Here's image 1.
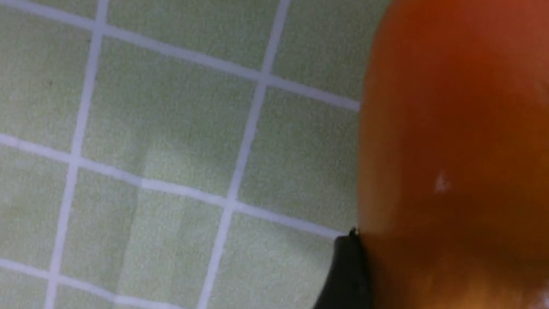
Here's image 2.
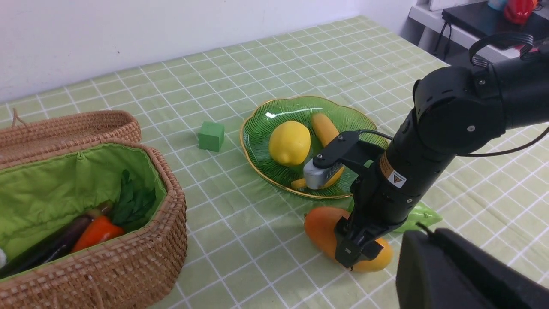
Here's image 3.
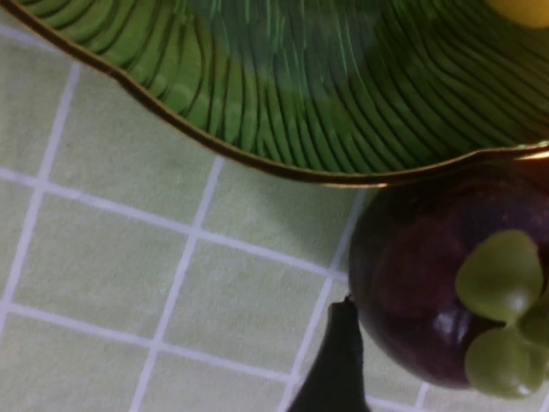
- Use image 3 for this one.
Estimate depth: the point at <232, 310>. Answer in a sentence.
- The distance from the camera to the point at <232, 310> is 0.172 m.
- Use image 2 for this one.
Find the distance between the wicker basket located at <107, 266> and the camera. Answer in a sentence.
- The z-distance from the camera to the wicker basket located at <107, 266> is 0.356 m.
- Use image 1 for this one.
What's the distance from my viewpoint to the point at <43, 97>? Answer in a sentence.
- The point at <43, 97> is at a depth of 0.148 m.
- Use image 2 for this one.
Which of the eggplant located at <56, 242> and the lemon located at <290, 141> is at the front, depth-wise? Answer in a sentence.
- Of the eggplant located at <56, 242> and the lemon located at <290, 141>, the camera is closer to the eggplant.
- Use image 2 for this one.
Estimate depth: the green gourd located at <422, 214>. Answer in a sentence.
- Measured from the camera, the green gourd located at <422, 214> is 0.535 m away.
